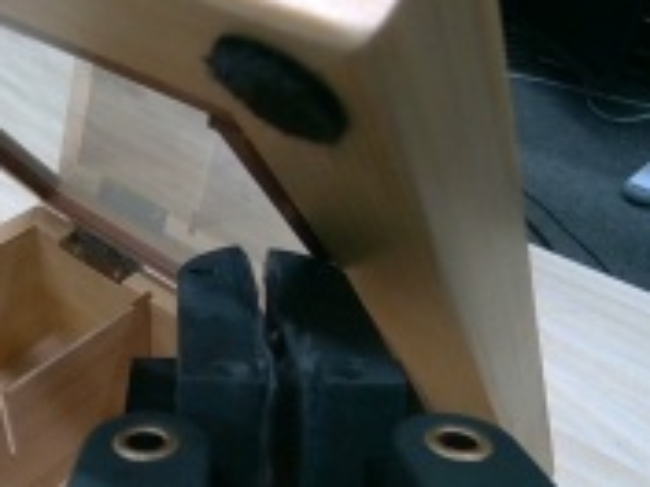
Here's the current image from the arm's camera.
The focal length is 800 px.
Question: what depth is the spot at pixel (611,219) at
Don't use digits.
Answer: six feet

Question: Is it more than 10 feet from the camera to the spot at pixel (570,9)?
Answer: no

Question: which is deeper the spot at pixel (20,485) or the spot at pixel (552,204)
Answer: the spot at pixel (552,204)

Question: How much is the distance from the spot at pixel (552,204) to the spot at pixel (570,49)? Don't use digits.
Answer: two feet

